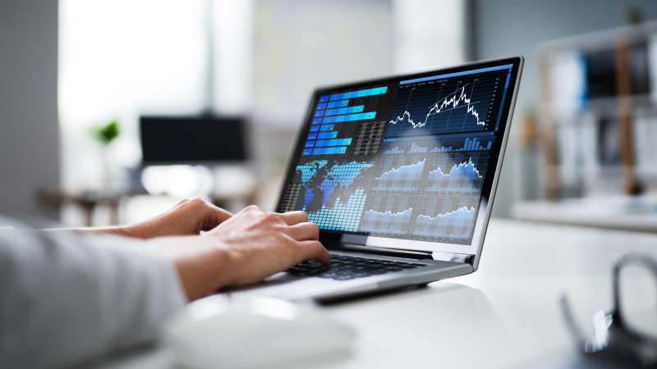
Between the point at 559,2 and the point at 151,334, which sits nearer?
the point at 151,334

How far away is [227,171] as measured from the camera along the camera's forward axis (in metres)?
5.04

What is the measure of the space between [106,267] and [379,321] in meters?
0.25

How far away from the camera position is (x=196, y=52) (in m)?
4.75

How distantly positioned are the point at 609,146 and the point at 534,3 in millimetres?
2022

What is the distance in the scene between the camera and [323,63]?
5422 mm

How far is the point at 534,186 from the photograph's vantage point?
5723 millimetres

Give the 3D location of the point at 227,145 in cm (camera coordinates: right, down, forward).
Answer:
(-74, -28, 397)

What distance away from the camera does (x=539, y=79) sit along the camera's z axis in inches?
209

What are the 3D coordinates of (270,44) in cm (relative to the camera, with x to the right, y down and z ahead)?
(-54, -130, 507)

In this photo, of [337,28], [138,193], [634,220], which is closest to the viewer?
[634,220]

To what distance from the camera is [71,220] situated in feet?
13.7

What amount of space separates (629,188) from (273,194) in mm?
2732

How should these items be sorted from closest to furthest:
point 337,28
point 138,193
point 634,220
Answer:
point 634,220 < point 138,193 < point 337,28

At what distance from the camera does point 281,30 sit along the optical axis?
16.8 ft

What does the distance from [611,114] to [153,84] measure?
3.73 m

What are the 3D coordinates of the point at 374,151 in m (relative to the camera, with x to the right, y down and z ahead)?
(0.07, -0.05, 0.85)

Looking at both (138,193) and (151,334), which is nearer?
(151,334)

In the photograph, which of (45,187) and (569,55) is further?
(569,55)

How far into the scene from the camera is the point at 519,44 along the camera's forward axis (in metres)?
5.86

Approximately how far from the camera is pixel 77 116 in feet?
13.5

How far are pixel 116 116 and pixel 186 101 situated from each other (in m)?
0.67

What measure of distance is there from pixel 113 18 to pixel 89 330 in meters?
4.36
